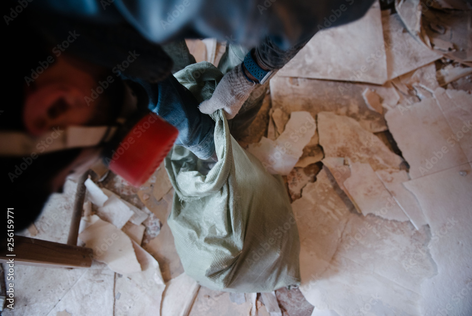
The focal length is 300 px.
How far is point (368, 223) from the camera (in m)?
0.99
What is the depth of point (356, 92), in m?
1.20
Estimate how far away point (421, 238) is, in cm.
96.1
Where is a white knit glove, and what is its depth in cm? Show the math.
Pixel: (229, 93)
Opposite edges: (205, 113), (245, 78)
Size in pixels = sqrt((245 - 205)**2 + (113 - 78)**2) = 53 px
Physical size ~ 11.3 cm
Distance = focal length * physical size / size in pixels = 300 * 11.3 / 53 = 64.0 cm
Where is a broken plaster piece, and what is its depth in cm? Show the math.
Pixel: (354, 142)
Opposite edges: (317, 121), (399, 166)
Size in pixels = sqrt((399 - 317)**2 + (166 - 121)**2) = 94 px
Physical size ~ 34.1 cm
Distance = focal length * physical size / size in pixels = 300 * 34.1 / 94 = 108.8 cm
